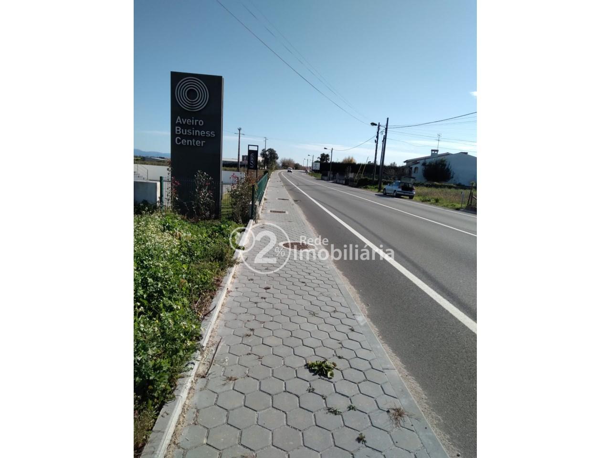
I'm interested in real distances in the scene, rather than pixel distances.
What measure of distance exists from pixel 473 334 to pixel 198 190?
894cm

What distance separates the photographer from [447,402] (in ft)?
10.0

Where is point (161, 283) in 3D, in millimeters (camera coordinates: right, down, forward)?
(-1712, 642, 4145)

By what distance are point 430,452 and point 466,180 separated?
200 ft

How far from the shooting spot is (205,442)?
2379 millimetres

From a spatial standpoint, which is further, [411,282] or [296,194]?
[296,194]

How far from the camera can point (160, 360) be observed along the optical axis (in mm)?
2807

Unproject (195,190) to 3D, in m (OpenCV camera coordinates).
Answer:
(-3.49, -1.24, 11.13)

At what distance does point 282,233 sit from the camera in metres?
10.1

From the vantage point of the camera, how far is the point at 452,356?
12.5ft

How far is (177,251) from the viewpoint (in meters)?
5.73

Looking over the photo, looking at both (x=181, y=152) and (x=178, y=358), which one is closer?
(x=178, y=358)

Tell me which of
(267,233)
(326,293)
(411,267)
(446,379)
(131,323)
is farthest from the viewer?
(267,233)

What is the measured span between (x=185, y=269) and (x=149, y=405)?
8.94 ft

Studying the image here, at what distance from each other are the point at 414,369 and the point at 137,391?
8.31 feet

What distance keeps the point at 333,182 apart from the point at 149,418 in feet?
180

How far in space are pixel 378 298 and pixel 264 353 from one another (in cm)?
244

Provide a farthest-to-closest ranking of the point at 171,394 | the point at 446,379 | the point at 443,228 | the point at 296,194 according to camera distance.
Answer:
the point at 296,194 → the point at 443,228 → the point at 446,379 → the point at 171,394

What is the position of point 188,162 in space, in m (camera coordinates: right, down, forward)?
(-3.74, -2.11, 11.15)

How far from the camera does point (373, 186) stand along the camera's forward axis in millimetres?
43406

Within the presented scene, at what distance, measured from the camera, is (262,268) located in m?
6.45

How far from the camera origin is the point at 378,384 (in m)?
3.14
